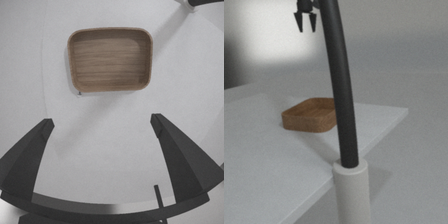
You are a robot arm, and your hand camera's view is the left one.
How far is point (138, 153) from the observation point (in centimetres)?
68.6

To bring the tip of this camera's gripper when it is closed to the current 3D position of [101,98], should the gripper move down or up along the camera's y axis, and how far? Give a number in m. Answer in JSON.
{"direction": "up", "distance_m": 0.062}

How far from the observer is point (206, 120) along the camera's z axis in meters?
0.579

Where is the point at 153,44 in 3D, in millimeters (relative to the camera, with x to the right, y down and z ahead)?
(154, -248, 367)

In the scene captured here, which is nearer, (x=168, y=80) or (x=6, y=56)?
(x=168, y=80)

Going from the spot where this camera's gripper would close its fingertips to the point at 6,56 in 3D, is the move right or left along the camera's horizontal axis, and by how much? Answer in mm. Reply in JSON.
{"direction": "left", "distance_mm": 1138}

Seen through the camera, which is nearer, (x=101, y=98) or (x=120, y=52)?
(x=120, y=52)

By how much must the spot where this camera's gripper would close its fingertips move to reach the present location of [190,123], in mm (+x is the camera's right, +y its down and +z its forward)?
(472, 60, 485)

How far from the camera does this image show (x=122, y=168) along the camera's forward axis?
77.9 centimetres

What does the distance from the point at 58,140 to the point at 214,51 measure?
941mm

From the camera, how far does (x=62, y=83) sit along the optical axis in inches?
17.04

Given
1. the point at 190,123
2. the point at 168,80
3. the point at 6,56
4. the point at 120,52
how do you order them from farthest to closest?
the point at 6,56 → the point at 190,123 → the point at 168,80 → the point at 120,52

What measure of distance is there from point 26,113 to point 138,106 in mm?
1372

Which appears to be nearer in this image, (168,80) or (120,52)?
(120,52)

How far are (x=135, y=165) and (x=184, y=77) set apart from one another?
2.089ft

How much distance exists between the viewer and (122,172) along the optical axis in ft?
6.402

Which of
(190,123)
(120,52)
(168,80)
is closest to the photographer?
(120,52)

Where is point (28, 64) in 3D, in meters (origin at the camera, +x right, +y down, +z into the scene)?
(-0.830, -0.476, 0.897)

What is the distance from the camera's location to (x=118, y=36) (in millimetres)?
348

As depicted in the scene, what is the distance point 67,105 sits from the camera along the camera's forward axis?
0.488 m

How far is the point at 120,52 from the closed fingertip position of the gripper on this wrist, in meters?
0.359

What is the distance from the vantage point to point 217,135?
5.374 feet

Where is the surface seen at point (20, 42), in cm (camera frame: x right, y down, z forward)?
(-90.5, -68.3, 76.2)

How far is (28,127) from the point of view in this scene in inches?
51.73

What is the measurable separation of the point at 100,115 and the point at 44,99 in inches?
36.08

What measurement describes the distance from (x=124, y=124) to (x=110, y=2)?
519 millimetres

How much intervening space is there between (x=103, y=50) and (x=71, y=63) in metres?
0.120
